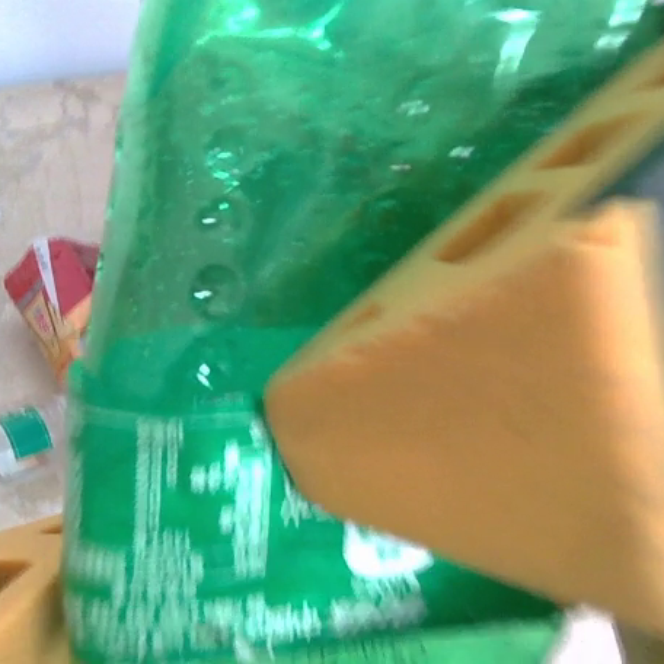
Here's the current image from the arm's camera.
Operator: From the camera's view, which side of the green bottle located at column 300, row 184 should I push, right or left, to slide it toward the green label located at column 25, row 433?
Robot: right
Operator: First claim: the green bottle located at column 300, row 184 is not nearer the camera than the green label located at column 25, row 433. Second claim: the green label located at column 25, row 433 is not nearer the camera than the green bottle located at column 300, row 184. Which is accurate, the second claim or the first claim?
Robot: the second claim
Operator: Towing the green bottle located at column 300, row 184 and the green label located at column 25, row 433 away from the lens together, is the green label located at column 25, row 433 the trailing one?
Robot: no
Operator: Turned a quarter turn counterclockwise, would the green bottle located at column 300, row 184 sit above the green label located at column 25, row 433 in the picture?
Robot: yes
